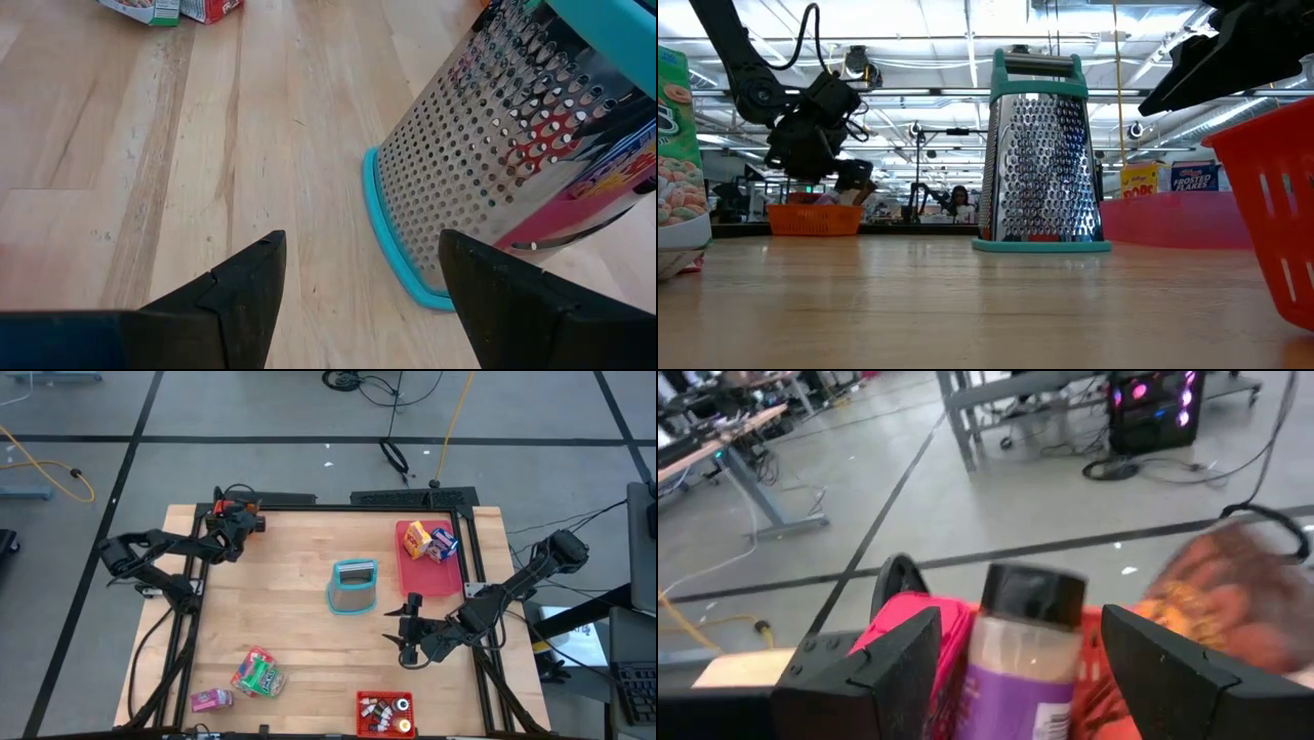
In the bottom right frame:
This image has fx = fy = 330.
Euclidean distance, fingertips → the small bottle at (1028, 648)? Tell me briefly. Distance is 28 mm.
